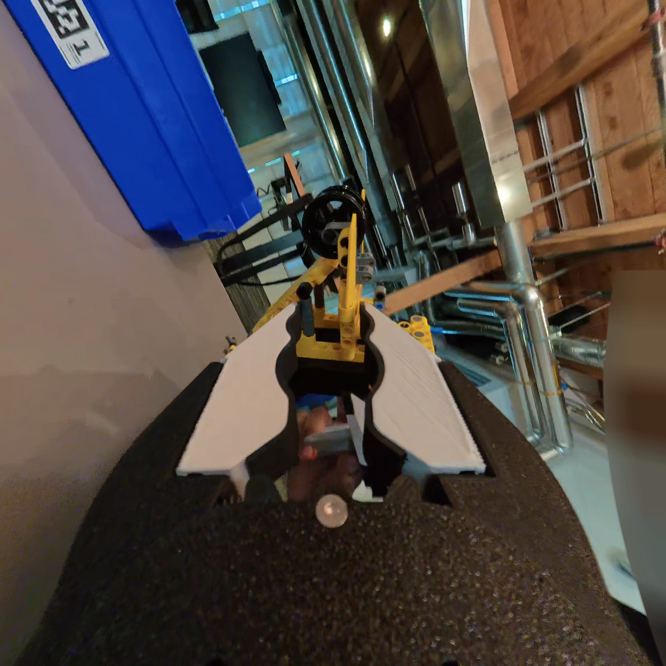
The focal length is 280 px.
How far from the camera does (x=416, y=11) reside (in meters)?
2.931

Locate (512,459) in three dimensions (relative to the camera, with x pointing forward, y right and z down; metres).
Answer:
(0.065, 0.042, 0.029)

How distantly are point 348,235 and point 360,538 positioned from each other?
0.350ft

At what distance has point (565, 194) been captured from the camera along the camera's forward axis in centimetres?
254.0

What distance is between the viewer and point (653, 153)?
1.899 metres

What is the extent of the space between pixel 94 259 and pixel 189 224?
9.3 centimetres

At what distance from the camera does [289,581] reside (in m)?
0.043

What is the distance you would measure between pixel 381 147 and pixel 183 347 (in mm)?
4934

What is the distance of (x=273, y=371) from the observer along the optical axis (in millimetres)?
90

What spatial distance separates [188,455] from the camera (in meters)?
0.065

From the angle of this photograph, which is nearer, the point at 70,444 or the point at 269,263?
the point at 70,444

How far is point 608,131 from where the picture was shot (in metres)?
2.068

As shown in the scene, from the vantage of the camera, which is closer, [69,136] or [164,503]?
[164,503]

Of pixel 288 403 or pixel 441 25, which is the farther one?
pixel 441 25

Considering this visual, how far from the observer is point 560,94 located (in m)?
2.276

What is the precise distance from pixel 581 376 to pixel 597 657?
349.5cm

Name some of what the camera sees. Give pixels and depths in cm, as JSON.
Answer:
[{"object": "pale table", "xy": [72, 324], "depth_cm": 12.9}, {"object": "black wheel", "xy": [330, 225], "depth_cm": 12.3}, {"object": "blue bin", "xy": [140, 119], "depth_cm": 21.2}]

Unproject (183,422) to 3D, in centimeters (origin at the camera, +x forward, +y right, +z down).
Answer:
(7.3, -3.9, 2.3)
